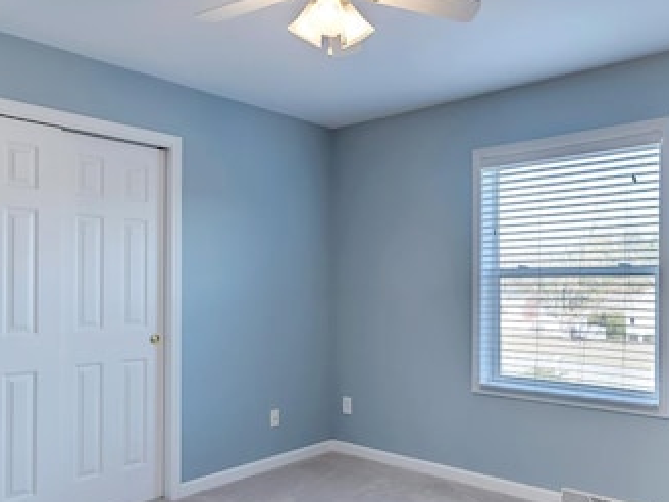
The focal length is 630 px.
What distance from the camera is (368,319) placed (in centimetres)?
440

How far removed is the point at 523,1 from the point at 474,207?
1485mm

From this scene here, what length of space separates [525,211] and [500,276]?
0.42 meters

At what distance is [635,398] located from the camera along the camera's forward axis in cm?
308

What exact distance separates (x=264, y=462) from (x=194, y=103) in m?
2.30

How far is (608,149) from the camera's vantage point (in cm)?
323

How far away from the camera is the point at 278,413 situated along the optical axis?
423 cm

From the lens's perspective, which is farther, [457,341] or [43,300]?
[457,341]

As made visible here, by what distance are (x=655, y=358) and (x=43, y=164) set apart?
318 cm

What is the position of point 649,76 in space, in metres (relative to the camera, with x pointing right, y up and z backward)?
(1.60, 0.88, -3.10)

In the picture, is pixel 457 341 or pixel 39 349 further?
pixel 457 341

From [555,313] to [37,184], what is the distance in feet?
9.11

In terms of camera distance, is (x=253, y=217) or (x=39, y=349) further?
(x=253, y=217)

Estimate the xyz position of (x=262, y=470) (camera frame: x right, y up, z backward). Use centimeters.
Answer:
(-46, -143, -406)

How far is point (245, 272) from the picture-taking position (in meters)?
4.08

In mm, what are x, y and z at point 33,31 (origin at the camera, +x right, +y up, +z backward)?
(-1366, 1000, -3055)

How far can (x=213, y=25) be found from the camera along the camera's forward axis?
9.53ft

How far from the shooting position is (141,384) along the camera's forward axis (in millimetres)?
3596

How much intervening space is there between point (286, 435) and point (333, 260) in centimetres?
129

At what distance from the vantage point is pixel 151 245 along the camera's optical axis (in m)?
3.67

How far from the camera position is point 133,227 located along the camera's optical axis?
11.8 ft
